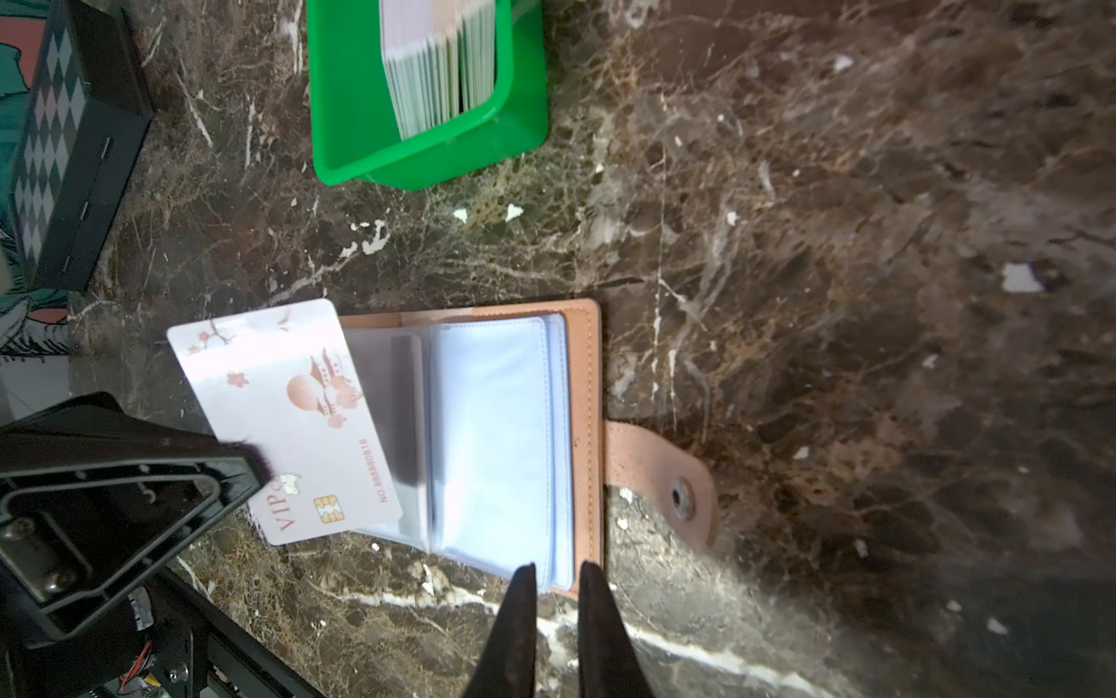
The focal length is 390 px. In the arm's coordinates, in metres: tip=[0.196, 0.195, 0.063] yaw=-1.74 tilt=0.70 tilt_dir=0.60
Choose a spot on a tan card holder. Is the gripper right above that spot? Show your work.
Tan card holder: at (622, 454)
Where the gripper would land: (624, 515)
Offset right in the image ≈ 0.000 m
Offset up in the image ≈ 0.021 m
Image right, in the arm's axes = (cos(yaw), sin(yaw)) = (cos(-1.74), sin(-1.74)) = (-0.168, -0.986)
Image up, in the arm's axes = (-sin(yaw), cos(yaw)) = (0.986, -0.168)
Move = offset right × image right + offset up × image up = 0.000 × (-0.168, -0.986) + 0.021 × (0.986, -0.168) = (0.021, -0.004) m
New position = tip + move = (0.196, 0.195) + (0.021, -0.004) = (0.217, 0.191) m
Distance to move = √(0.021² + (-0.004)²) = 0.021 m
Lined up (within 0.02 m)? 0.021 ≥ 0.02, so no
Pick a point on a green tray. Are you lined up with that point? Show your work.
Green tray: at (513, 134)
Where the gripper would land: (624, 515)
Offset right in the image ≈ -0.032 m
Offset up in the image ≈ 0.126 m
Image right, in the arm's axes = (cos(yaw), sin(yaw)) = (cos(-1.74), sin(-1.74)) = (-0.168, -0.986)
Image up, in the arm's axes = (-sin(yaw), cos(yaw)) = (0.986, -0.168)
Move = offset right × image right + offset up × image up = -0.032 × (-0.168, -0.986) + 0.126 × (0.986, -0.168) = (0.130, 0.010) m
New position = tip + move = (0.196, 0.195) + (0.130, 0.010) = (0.326, 0.205) m
Distance to move = √(0.130² + 0.010²) = 0.130 m
Lined up (within 0.02 m)? 0.130 ≥ 0.02, so no
